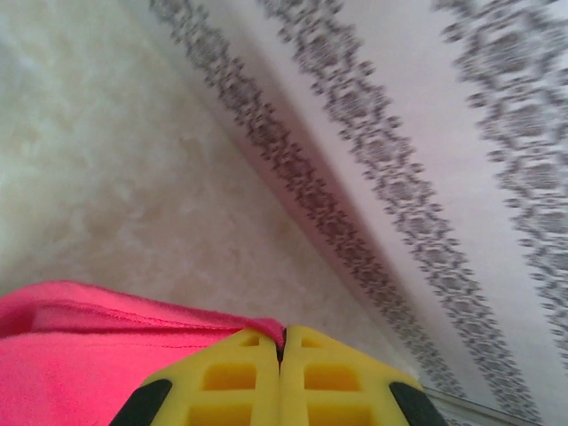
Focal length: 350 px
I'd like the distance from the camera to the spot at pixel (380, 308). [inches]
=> It's roughly 25.7in from the lens.
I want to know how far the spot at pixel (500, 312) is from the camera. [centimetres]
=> The camera is 47.7cm from the spot at pixel (500, 312).
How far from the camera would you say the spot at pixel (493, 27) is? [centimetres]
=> 24.0cm or so.
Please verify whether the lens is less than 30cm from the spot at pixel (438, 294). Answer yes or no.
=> No
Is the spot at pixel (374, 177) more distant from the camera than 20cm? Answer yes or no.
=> Yes
